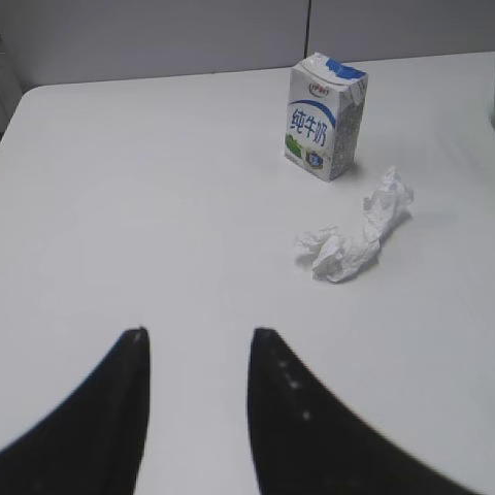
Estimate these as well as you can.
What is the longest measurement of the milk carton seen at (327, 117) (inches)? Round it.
about 4 in
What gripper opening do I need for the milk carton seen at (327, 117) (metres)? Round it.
about 0.07 m
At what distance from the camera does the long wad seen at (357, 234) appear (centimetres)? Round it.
about 46 cm
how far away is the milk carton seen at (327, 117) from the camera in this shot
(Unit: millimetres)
about 465 mm
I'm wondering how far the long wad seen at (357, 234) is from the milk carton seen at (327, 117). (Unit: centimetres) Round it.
about 11 cm
